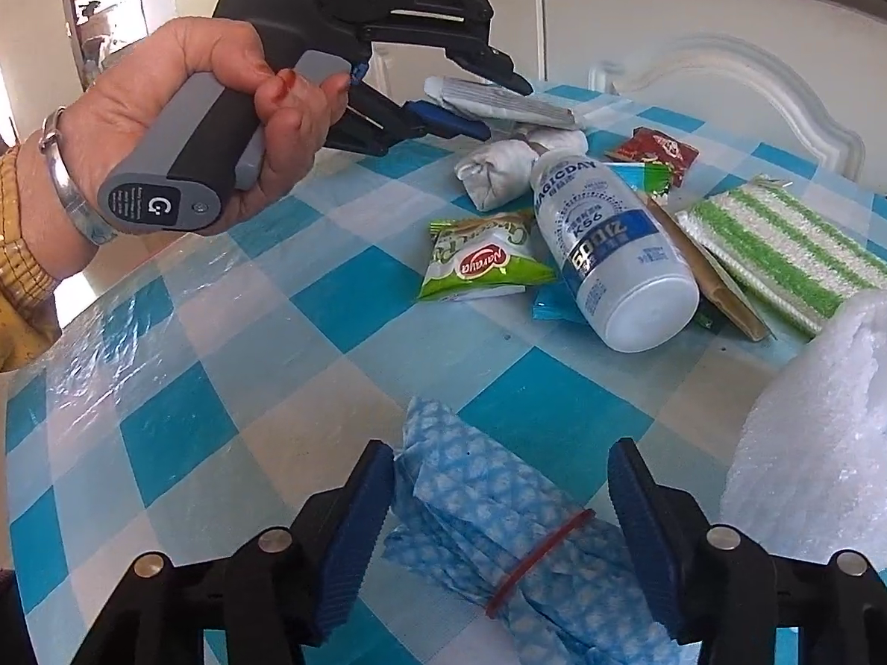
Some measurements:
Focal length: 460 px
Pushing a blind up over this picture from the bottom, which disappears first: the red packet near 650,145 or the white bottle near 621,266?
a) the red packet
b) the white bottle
b
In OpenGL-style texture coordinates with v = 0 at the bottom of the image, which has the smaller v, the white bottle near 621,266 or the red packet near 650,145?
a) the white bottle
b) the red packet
a
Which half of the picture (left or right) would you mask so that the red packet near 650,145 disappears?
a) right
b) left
a
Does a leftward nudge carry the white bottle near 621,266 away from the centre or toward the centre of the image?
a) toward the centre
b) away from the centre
a
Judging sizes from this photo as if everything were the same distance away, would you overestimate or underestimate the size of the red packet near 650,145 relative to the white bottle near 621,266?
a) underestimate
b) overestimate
a
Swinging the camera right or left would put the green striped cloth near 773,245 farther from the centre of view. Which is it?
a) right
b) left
b
